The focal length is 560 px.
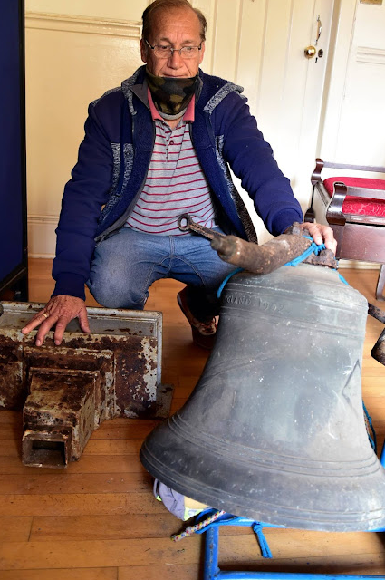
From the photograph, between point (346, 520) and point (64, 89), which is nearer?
point (346, 520)

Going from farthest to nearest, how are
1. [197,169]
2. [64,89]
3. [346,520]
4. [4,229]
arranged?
[64,89]
[4,229]
[197,169]
[346,520]

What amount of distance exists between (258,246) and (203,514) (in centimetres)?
79

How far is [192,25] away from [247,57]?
1.68 metres

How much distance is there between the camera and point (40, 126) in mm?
2957

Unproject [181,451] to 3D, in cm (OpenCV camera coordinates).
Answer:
(-1, 21, 74)

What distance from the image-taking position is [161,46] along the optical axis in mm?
1462

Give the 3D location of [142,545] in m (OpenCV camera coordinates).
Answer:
(-0.10, 0.51, 1.13)

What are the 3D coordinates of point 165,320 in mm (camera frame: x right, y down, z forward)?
(-112, 125, 2309)

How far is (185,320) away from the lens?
2318 millimetres

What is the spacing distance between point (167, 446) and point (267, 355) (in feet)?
0.60

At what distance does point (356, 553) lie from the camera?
3.79 feet

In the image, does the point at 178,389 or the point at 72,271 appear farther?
the point at 178,389

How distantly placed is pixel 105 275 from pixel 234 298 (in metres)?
0.96

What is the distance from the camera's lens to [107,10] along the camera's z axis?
2.78 meters

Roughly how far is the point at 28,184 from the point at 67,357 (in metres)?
1.88

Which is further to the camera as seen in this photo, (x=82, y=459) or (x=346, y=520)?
(x=82, y=459)

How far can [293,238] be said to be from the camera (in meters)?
0.74

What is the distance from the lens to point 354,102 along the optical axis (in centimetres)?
308

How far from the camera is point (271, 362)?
29.9 inches

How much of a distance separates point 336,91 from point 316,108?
0.15 meters

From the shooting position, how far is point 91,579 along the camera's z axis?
1043 mm

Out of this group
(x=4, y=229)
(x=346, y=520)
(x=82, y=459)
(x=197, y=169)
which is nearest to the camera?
(x=346, y=520)
